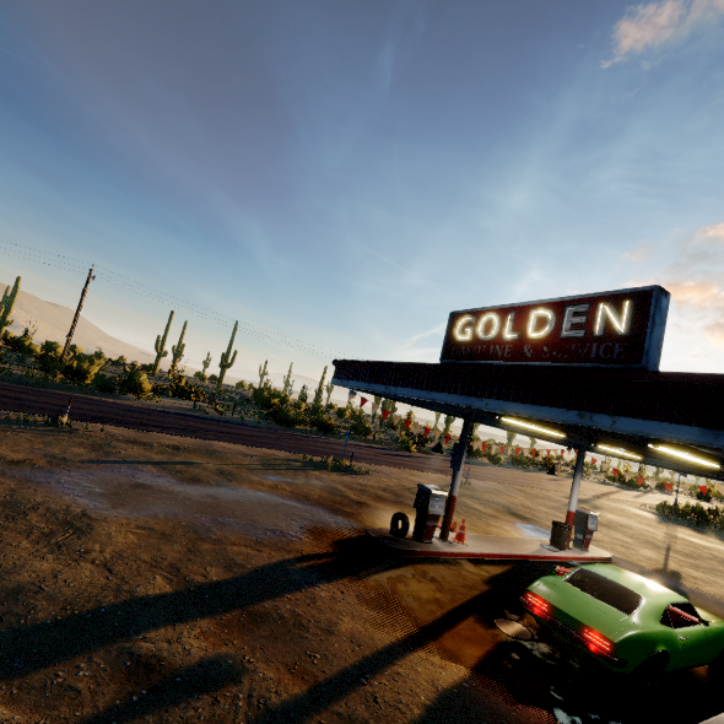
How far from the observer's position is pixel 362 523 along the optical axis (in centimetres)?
1228

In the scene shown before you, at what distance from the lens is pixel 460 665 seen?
613 cm

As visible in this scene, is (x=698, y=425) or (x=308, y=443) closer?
(x=698, y=425)

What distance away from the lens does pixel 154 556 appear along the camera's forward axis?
7199 mm

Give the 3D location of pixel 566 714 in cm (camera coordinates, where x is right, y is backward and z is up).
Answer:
(290, -558, -501)

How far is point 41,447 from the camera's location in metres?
11.9

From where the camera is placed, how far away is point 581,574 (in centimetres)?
796

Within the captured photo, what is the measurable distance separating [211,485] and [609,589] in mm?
10594

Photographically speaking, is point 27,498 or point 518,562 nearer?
point 27,498

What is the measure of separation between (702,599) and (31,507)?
19.5 m

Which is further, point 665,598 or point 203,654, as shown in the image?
point 665,598

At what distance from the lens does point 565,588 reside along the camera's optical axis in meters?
7.65

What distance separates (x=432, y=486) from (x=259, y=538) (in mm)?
5178

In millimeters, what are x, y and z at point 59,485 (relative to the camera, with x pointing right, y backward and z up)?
(-7315, -9465, -2989)

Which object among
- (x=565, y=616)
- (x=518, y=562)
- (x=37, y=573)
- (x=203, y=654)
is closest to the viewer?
(x=203, y=654)

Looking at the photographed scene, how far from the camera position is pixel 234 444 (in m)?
19.2

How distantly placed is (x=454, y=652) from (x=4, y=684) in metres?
5.96

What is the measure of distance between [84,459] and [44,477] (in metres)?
2.07

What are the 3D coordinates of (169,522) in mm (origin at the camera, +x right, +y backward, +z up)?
(-4351, -8873, -3633)

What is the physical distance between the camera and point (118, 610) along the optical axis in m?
5.44

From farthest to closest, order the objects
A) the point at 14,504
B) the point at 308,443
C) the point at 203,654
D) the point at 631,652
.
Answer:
1. the point at 308,443
2. the point at 14,504
3. the point at 631,652
4. the point at 203,654

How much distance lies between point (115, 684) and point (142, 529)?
432 cm

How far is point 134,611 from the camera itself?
18.0 ft
